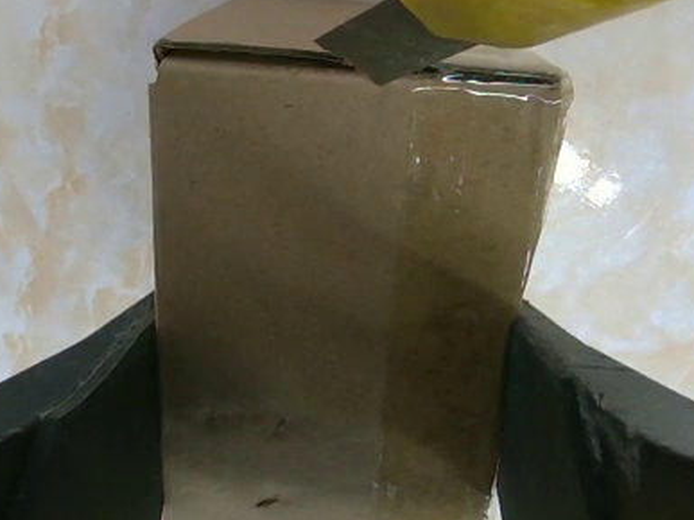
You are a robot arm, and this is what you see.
Of the spot at [321, 393] and the spot at [49, 286], the one in front from the camera's view is the spot at [321, 393].
The range from the camera to the spot at [617, 40] is 19.6 centimetres.
The camera is separated from the spot at [522, 72] by 10.0 centimetres.
The depth of the spot at [294, 445] is 12.6 centimetres.
The z-distance from the camera to the spot at [650, 54] is 19.8 centimetres.
